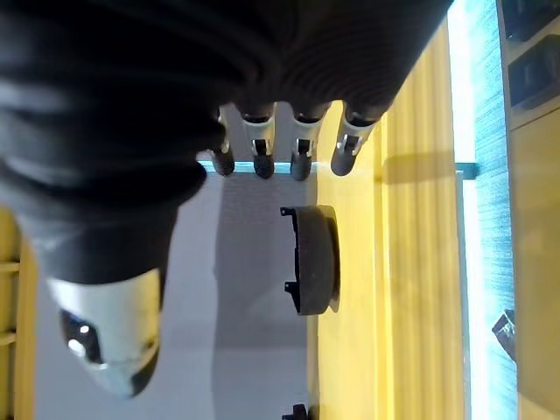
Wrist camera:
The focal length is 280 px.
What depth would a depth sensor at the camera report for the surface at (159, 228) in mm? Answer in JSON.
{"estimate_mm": 63}
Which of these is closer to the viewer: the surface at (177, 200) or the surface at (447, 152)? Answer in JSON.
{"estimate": "surface at (177, 200)"}
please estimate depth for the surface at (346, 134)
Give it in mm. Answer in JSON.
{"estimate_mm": 126}
